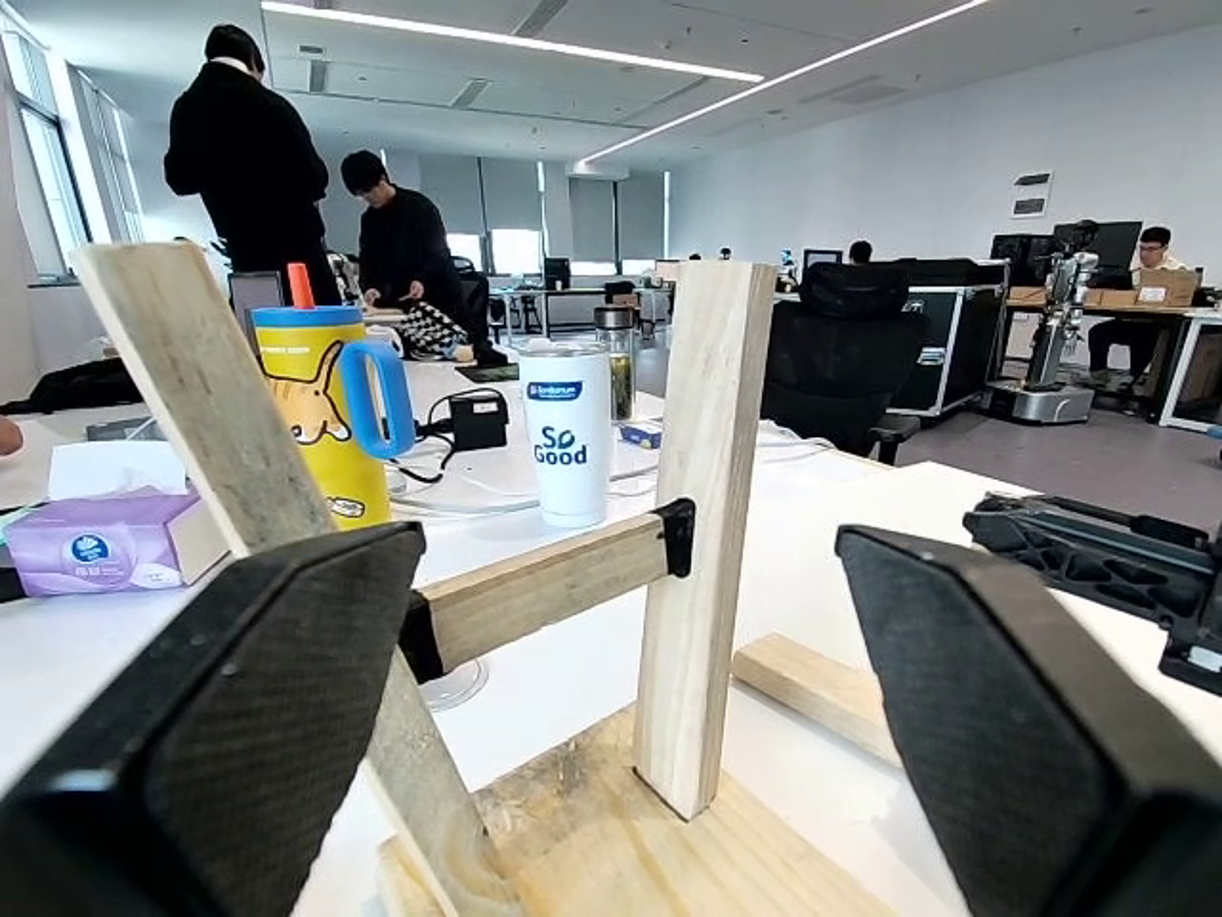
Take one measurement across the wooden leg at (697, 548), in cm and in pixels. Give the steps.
Actual size ≈ 21.5 cm
Edges: (668, 802), (730, 261)
Size in pixels = sqrt((730 - 668)^2 + (802 - 261)^2) = 545 px
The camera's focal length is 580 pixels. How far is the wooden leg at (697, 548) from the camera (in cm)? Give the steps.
Depth = focal length * actual size / size in pixels = 580 * 21.5 / 545 = 22.9 cm
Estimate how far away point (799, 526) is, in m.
0.554
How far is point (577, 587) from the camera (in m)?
0.191
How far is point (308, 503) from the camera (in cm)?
13.0
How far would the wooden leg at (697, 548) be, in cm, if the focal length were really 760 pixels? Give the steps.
Depth = focal length * actual size / size in pixels = 760 * 21.5 / 545 = 30.0 cm
